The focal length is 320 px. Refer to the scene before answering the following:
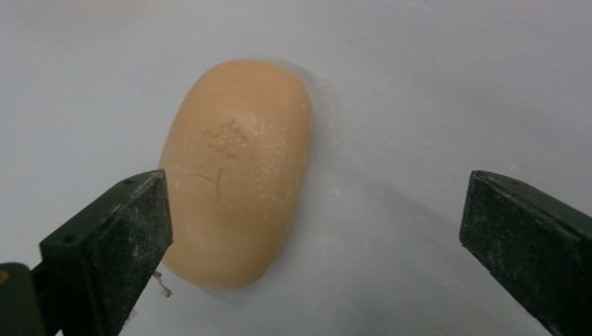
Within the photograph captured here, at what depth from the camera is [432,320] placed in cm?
11.8

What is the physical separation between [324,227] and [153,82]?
0.359ft

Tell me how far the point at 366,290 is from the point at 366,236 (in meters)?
0.021

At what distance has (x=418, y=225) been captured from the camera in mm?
124

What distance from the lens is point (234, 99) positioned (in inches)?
4.63

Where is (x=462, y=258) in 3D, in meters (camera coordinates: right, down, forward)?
(0.061, 0.033, 0.119)

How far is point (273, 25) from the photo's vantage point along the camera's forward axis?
0.151m

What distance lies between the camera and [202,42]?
0.156 m

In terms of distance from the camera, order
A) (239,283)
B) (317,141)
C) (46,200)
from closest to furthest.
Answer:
1. (239,283)
2. (317,141)
3. (46,200)

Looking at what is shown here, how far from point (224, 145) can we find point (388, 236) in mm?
71

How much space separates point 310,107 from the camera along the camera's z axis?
12.6 cm

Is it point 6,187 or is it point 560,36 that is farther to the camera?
point 6,187

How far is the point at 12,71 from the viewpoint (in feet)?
0.578

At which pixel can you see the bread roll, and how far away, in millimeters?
[236, 169], 111 millimeters

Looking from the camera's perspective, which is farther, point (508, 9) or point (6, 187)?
point (6, 187)

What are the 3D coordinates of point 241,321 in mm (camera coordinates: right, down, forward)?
(-22, 62, 130)

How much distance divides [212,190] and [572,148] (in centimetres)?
13.1

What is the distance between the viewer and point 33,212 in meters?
0.158
